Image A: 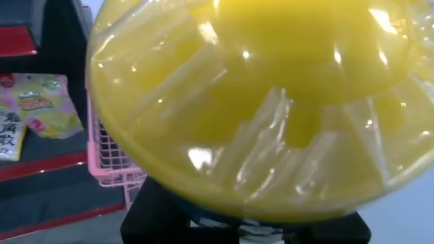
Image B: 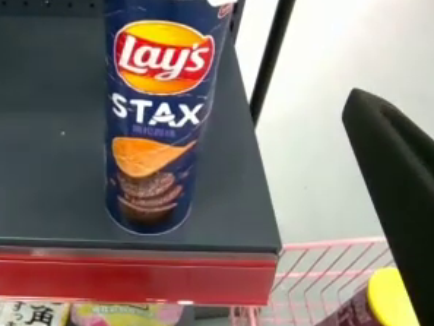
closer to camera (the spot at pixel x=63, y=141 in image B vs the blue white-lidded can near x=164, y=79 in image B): The blue white-lidded can near x=164, y=79 in image B
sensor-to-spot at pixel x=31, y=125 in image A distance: 63.7 cm
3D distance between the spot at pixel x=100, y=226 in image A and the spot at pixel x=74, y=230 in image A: 9.8 cm
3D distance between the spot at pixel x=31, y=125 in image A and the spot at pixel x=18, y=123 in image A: 9.3 cm
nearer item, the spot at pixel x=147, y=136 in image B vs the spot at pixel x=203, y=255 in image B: The spot at pixel x=147, y=136 in image B
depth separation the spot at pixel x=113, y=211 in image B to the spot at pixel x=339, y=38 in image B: 184.0 cm
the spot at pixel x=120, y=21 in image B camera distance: 21.3 cm
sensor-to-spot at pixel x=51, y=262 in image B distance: 33.2 cm
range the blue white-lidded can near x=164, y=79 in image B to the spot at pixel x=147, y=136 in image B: 4.3 cm
